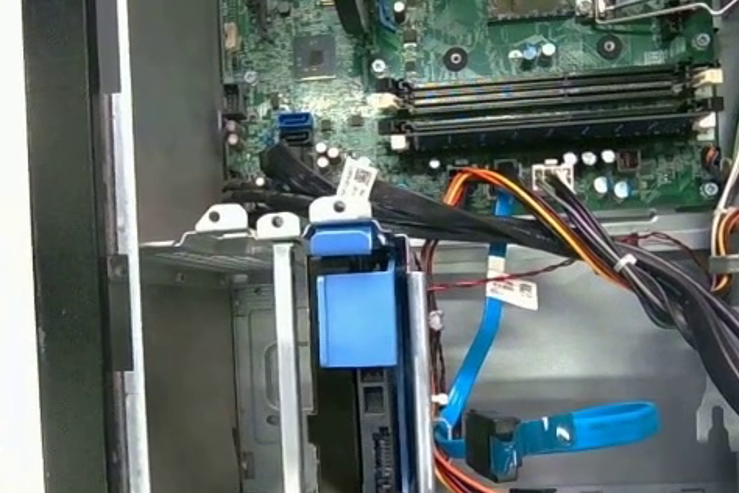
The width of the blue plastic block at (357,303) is 2.2 centimeters.
